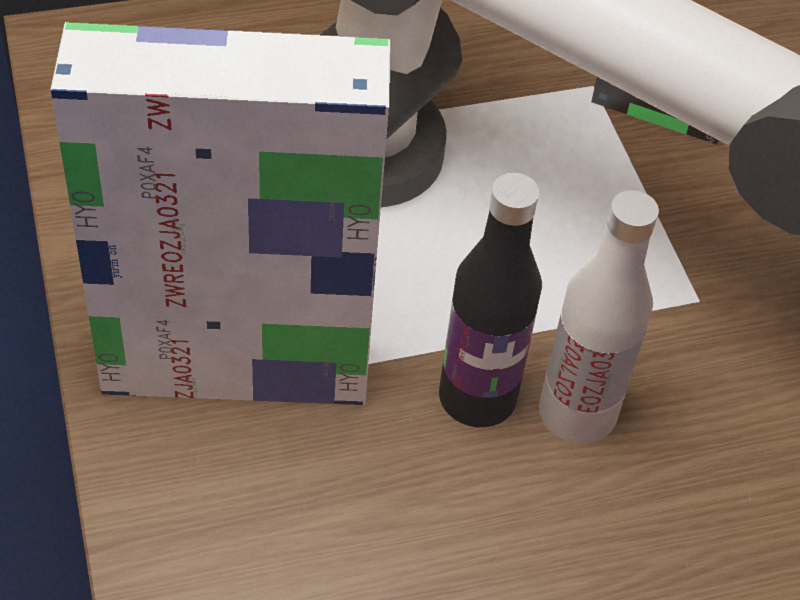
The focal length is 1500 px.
How far is it from the box at (225, 207) over to the bottle at (601, 327), in centimeters? 26.4
Work out which of point (646, 120) and the box at (225, 207) is closer to the camera. box at (225, 207)
Is point (244, 453) nearer than 200 centimeters to the camera or not? Yes.
Depth check: is point (64, 538) in front of the bottle at (601, 327) from the camera's point of view? No.
Estimate the distance from the camera to point (688, 594). [centimeters] 104.4
Distance of point (683, 37) from the lens, in centimeters? 99.6
What is the depth value of point (596, 329), in centimeters? 100.7
Roughly how far is point (688, 594) from point (118, 442) in the actual scene, in centimeters? 42.1
